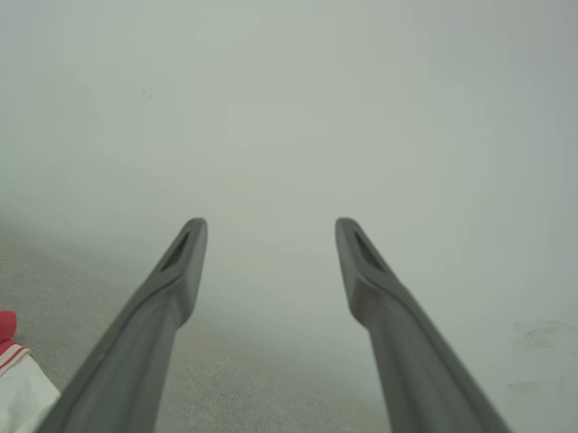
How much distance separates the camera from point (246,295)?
58.8 centimetres

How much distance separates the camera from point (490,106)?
45.4 centimetres

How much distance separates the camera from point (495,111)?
45.4 centimetres

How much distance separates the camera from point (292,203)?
53.6 centimetres

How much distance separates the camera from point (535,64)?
43.2 centimetres

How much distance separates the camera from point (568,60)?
42.4 centimetres

